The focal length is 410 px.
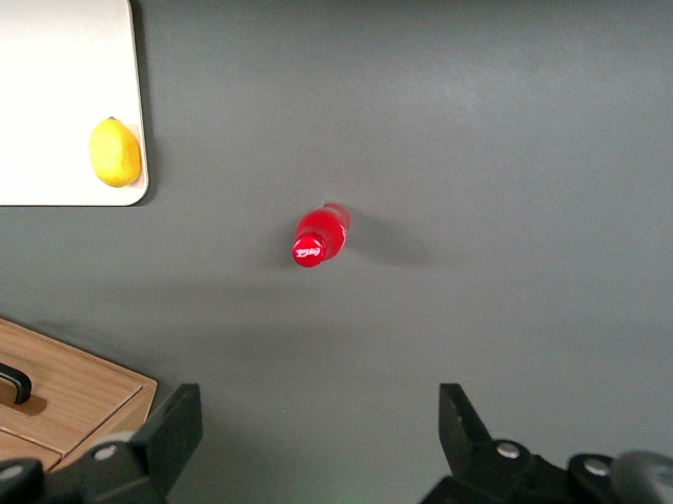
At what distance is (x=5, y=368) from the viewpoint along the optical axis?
457 millimetres

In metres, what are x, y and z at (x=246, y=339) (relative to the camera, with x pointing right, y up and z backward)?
(-0.134, -0.124, -0.574)

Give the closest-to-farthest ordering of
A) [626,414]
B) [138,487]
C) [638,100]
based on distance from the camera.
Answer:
[138,487], [638,100], [626,414]

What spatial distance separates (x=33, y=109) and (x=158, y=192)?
0.190m

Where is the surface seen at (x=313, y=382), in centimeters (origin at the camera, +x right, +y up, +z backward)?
(-4.0, -18.8, -58.2)

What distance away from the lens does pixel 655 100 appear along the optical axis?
477 millimetres

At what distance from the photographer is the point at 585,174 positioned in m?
0.499

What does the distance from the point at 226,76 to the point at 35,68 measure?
0.809 ft

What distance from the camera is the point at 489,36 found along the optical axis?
0.473m

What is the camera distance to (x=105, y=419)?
0.491 meters

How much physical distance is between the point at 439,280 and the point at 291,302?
20.1 centimetres

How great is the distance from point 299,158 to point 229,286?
19.9 centimetres

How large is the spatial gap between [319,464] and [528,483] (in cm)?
59.6

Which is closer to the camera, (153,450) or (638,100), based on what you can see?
(153,450)

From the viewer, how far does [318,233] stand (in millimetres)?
358

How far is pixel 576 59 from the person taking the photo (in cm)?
47.2

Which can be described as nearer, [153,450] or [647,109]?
[153,450]

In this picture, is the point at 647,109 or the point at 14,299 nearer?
the point at 647,109

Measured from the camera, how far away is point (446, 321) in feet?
1.804

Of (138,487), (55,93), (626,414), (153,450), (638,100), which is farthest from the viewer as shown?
(626,414)

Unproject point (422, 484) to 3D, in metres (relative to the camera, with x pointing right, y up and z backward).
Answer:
(0.122, -0.351, -0.607)

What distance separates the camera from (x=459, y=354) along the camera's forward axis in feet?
1.834

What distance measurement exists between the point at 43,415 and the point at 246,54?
486 mm
